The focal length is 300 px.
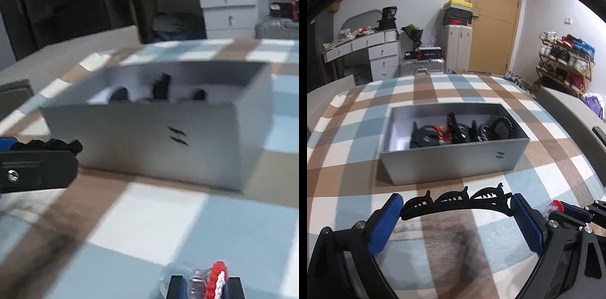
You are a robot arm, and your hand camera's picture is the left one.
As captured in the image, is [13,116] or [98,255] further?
[13,116]

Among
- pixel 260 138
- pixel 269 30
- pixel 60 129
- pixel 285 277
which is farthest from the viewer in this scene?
pixel 269 30

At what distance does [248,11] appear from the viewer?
1.56m

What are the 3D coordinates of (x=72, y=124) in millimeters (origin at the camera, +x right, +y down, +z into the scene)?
(-64, -22, 243)

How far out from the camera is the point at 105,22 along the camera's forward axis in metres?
2.02

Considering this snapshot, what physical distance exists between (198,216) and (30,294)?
0.12 m

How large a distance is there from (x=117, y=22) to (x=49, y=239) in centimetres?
212.6

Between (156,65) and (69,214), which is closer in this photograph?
(69,214)

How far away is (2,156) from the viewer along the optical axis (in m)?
0.12

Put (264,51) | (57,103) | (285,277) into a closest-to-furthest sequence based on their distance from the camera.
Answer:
(285,277) < (57,103) < (264,51)

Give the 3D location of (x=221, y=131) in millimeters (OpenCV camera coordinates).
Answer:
(43, -11, 177)

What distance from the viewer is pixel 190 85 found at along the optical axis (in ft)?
0.91

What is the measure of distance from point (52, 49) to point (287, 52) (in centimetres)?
68.3

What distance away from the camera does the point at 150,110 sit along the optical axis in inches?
7.72

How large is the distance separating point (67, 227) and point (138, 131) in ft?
0.28

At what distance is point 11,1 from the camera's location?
7.792ft

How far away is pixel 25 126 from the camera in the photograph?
0.44m

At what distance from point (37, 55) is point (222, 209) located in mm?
877

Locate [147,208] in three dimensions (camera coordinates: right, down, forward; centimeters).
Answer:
(-0.1, 4.1, 20.4)

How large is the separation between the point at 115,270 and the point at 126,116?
10.3cm

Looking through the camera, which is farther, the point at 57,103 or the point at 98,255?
the point at 57,103

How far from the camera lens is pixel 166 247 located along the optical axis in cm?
17.1

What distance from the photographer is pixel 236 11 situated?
1593 mm
